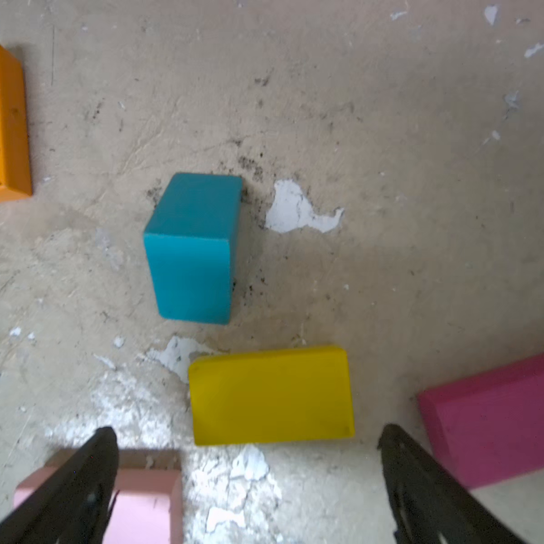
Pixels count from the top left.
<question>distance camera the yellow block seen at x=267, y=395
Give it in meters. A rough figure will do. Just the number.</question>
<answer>0.11</answer>
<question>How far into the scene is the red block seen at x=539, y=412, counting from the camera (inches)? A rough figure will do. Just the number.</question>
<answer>4</answer>
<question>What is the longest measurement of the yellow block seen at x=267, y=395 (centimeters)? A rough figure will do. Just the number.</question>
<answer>6</answer>
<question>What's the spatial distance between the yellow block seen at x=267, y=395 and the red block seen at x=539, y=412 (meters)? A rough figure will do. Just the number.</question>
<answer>0.09</answer>
